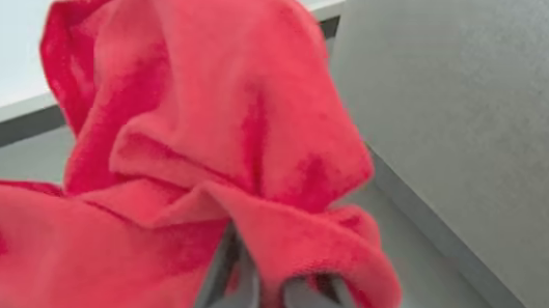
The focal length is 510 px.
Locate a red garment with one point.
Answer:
(175,136)

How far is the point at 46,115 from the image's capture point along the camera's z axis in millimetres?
650

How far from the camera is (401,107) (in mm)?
493

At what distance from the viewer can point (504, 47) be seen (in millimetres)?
390

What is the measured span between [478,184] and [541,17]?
142 millimetres

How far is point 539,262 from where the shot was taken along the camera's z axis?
415 mm

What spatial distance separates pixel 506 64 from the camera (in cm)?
39.0

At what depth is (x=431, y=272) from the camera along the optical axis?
58.2cm

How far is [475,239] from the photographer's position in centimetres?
46.9

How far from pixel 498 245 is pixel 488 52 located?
0.169 m

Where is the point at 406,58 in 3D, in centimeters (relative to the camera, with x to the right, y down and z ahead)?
(11.9, -8.6, 46.8)

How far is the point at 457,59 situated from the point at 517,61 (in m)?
0.050

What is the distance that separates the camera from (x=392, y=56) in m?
0.481

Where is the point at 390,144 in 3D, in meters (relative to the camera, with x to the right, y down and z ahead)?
(0.119, -0.009, 0.523)
